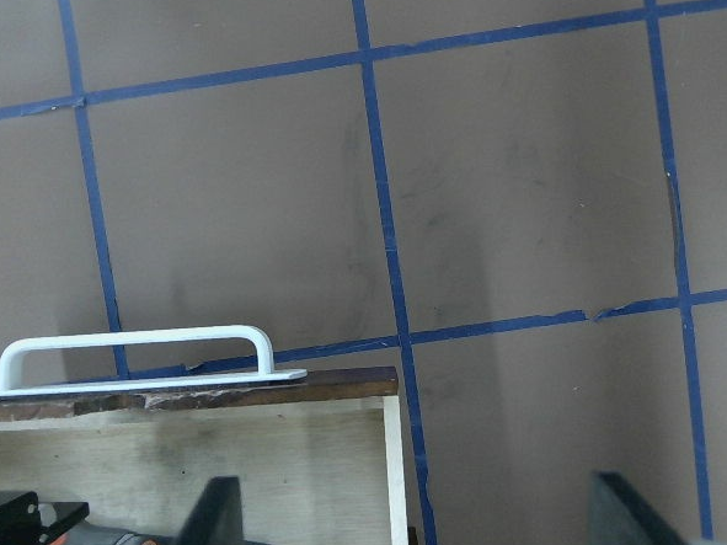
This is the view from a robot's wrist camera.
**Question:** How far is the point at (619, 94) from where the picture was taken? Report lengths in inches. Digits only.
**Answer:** 18.7

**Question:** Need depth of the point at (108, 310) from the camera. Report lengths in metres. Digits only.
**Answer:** 0.493

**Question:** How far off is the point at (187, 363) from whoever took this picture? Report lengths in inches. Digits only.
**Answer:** 19.5

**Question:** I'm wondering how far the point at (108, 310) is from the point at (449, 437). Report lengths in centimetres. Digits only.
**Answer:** 31.4

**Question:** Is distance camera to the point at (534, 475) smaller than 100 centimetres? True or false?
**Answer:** true

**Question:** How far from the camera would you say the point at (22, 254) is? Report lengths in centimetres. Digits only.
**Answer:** 49.1

